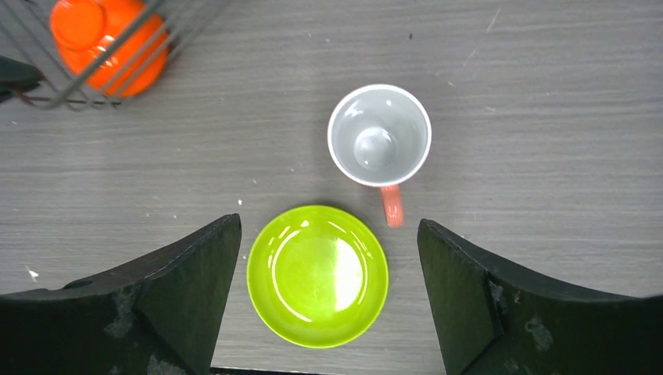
**How far from the tips of my gripper is the salmon-pink mug located at [378, 130]? No need to be exact.**
About 234 mm straight-line.

**how far ahead along the gripper direction is the glossy round lime green plate located at [316, 269]
No need to be exact.**
85 mm forward.

**Measured only along the gripper's pointing direction, how far away from the fingertips is the orange bowl located at [88, 21]? No need to be exact.**
That'd be 236 mm.

